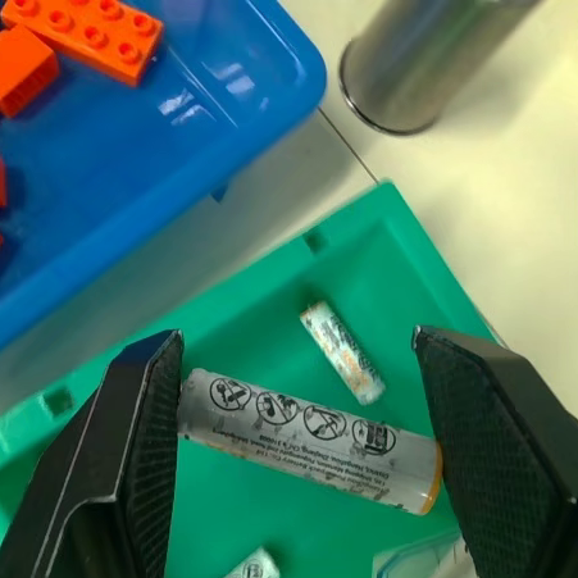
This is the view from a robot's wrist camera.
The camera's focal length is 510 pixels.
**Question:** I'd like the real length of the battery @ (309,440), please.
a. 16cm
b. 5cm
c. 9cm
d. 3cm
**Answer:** b. 5cm

